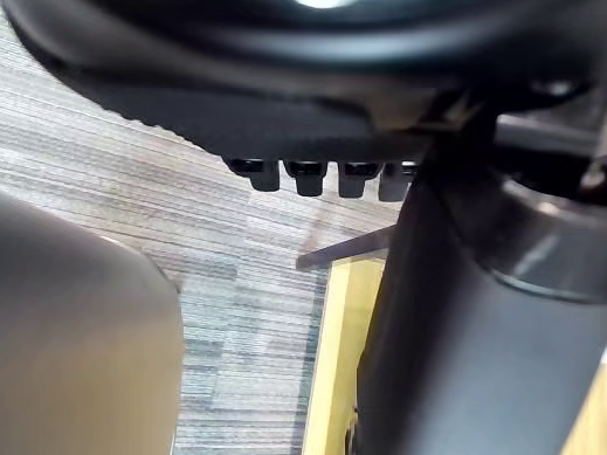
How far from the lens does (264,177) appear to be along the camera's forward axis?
11.0 centimetres

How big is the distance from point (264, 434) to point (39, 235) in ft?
1.674

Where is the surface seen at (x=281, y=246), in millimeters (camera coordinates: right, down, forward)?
(-37, 31, 583)

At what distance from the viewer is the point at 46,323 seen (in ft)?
0.465

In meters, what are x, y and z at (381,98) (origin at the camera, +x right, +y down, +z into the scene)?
(0.011, -0.018, 0.048)

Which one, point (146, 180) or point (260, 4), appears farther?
point (146, 180)

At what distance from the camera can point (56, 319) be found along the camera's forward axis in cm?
14.8

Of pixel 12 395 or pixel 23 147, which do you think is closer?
pixel 12 395

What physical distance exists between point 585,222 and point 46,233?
7.11 inches

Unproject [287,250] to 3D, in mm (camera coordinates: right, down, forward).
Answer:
(-27, 39, 586)

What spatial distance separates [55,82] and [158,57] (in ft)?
1.924

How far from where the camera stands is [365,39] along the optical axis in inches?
1.63

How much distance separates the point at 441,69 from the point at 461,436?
1.87 inches

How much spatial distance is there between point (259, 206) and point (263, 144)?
517 mm

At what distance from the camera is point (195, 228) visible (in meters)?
0.547

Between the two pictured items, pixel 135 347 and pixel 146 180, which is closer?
pixel 135 347

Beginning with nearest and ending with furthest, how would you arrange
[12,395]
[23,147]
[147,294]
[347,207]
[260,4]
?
1. [260,4]
2. [12,395]
3. [147,294]
4. [23,147]
5. [347,207]

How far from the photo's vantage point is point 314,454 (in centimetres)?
47.1

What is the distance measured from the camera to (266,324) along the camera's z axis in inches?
22.16

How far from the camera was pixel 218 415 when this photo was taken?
20.80 inches

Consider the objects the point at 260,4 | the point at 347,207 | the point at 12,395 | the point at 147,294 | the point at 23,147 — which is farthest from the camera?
the point at 347,207

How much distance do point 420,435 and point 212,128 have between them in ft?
0.191

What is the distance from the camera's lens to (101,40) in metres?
0.048
